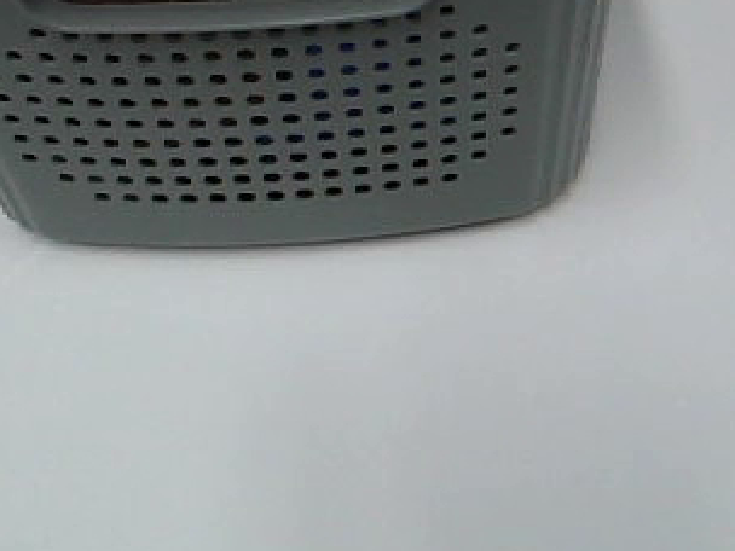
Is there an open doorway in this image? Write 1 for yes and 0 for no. 0
is there a grey perforated basket here
Write 1 for yes and 0 for no. 1
